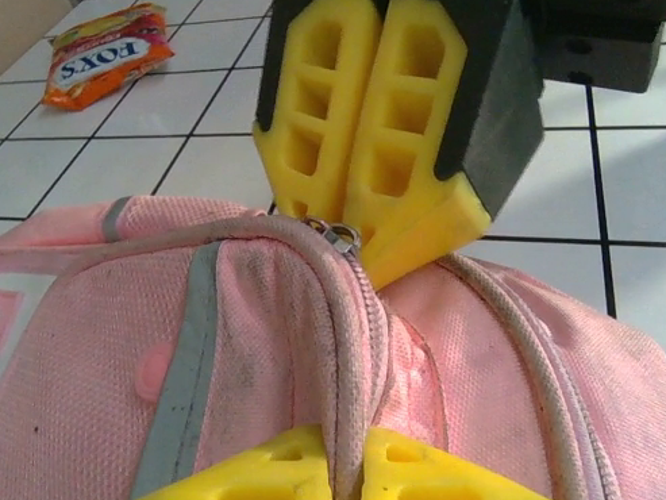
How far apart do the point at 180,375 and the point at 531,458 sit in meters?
0.076

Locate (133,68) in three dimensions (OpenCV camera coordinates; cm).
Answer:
(-18.6, -16.9, 49.7)

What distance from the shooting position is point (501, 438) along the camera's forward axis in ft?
0.340

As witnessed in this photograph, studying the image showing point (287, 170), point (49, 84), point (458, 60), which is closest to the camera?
point (458, 60)

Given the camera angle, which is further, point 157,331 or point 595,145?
point 595,145

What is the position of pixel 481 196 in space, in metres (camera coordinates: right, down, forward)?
(0.033, -0.012, 0.120)

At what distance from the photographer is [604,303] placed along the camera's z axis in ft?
0.861

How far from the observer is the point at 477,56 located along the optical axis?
0.338 ft

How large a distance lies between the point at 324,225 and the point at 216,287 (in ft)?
0.097

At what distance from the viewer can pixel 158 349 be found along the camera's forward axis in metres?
0.130

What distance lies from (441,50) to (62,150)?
43.9 centimetres

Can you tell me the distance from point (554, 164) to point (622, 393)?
0.242 m

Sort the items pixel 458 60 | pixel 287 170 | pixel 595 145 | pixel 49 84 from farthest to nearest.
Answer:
pixel 49 84, pixel 595 145, pixel 287 170, pixel 458 60

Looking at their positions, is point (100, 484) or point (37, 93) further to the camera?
point (37, 93)

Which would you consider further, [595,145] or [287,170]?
[595,145]

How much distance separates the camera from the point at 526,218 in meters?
0.309

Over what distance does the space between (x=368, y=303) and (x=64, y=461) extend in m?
0.090

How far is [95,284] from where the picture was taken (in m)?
0.158

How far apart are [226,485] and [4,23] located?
75.2 centimetres

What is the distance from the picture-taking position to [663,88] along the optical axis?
1.185ft

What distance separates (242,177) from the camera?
0.386 metres

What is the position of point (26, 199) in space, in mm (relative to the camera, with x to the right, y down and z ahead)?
(-246, -41, 424)

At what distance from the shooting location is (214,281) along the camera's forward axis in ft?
0.411
